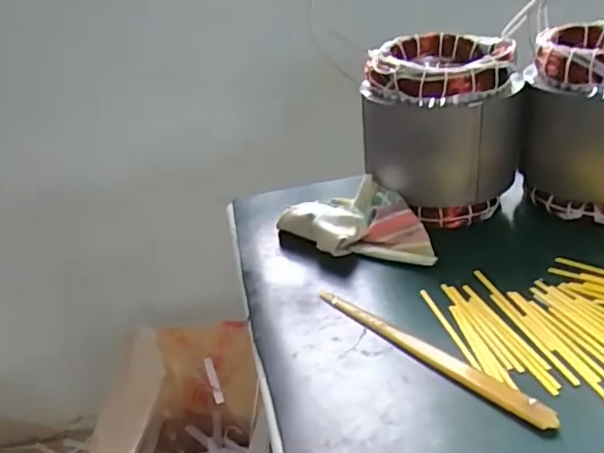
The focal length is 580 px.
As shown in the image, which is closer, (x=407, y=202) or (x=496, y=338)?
(x=496, y=338)

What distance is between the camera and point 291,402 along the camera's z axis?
40.7cm

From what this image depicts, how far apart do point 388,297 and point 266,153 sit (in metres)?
1.079

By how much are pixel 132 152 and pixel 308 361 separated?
1302 mm

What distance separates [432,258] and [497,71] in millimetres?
179

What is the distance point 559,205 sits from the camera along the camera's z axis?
576 millimetres

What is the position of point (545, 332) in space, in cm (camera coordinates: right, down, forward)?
(18.6, 8.1, 44.1)

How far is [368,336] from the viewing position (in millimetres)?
457

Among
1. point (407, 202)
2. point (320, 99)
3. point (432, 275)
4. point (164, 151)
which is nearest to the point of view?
point (432, 275)

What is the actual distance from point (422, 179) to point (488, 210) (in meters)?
0.086

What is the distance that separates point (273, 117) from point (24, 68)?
1.958ft

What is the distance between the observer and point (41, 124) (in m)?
1.511

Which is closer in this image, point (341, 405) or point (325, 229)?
point (341, 405)

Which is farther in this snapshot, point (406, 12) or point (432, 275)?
point (406, 12)

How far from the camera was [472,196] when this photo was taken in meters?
0.557

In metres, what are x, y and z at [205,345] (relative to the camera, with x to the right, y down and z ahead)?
(-0.179, 0.219, 1.063)

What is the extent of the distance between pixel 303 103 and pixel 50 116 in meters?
0.662

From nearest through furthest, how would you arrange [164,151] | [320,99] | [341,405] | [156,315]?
1. [341,405]
2. [156,315]
3. [320,99]
4. [164,151]

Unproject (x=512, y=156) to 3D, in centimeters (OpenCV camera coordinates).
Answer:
(20.6, -6.9, 56.4)

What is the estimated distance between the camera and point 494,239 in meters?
0.575

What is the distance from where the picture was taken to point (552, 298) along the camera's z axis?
47.3 centimetres

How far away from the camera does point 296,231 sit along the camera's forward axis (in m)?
0.578

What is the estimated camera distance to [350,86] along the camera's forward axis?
1.336 m
